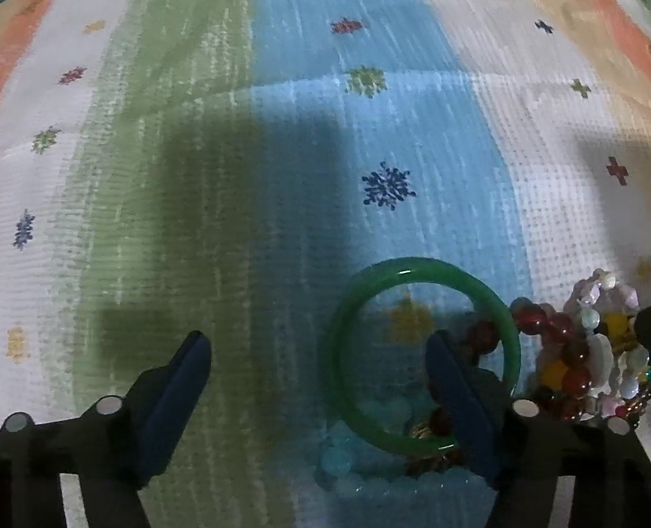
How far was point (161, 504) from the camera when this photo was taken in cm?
10.7

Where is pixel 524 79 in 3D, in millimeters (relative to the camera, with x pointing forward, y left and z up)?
(164, -118, 107)

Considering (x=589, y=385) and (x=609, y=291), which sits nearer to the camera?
(x=589, y=385)

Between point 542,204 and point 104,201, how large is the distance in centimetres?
20.9

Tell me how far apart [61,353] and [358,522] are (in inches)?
5.66

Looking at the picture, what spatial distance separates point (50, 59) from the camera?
6.90 inches

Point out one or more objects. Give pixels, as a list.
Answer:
- pale blue bead bracelet [359,478]

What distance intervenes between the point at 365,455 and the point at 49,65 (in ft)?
1.039

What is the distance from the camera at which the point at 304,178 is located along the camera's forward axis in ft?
0.491

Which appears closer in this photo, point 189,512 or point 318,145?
point 189,512

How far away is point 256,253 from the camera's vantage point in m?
0.140

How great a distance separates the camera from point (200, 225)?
0.143 metres

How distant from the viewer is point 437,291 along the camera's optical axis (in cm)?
13.7

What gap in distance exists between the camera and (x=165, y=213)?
0.470ft

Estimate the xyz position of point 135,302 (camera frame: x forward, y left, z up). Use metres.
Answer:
(0.132, 0.078, -0.017)

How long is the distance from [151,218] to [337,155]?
3.45 inches

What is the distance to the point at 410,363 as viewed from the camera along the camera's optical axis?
13.0 centimetres

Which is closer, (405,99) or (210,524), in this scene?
(210,524)
